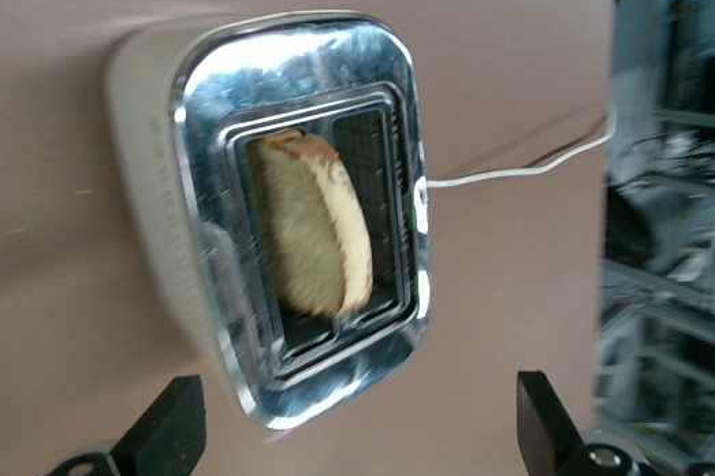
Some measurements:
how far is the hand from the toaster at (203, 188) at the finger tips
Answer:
~140 millimetres.
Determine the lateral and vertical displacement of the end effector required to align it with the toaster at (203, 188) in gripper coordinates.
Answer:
Left 83 millimetres; up 49 millimetres.
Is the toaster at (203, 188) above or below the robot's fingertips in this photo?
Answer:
Above.
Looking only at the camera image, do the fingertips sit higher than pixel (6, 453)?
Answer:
Yes.
